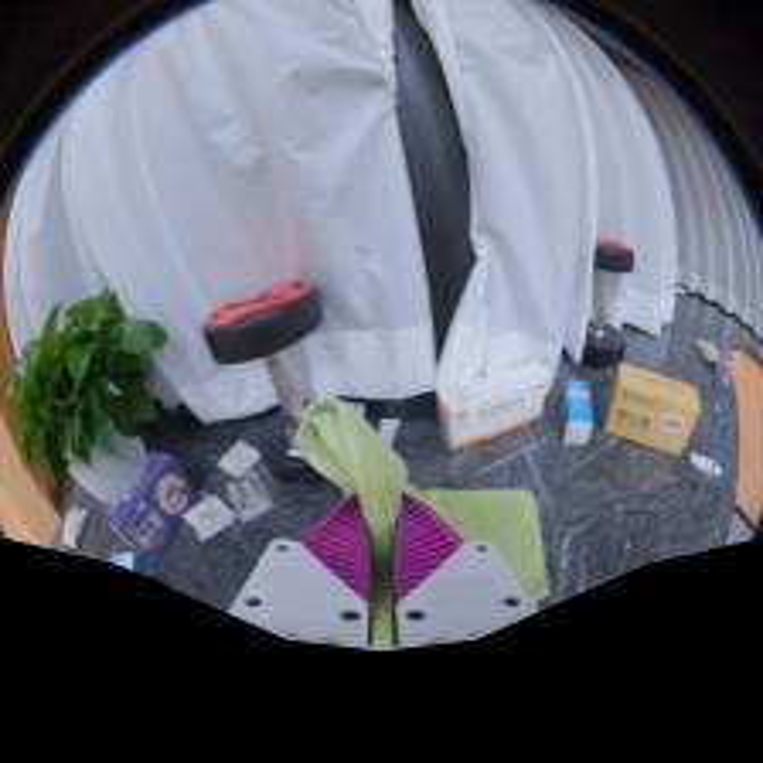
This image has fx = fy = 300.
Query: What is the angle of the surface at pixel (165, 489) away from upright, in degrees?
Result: 4
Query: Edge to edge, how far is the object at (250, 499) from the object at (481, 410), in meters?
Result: 0.274
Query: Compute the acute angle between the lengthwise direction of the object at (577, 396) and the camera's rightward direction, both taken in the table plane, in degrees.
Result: 65
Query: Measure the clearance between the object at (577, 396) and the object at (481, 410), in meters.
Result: 0.033
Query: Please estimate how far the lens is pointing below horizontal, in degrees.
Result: 31
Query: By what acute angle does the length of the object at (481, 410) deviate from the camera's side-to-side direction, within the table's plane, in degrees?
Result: 12
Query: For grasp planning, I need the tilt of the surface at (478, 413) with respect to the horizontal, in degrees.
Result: 86
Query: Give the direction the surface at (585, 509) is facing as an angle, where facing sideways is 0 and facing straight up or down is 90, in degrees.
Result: 90
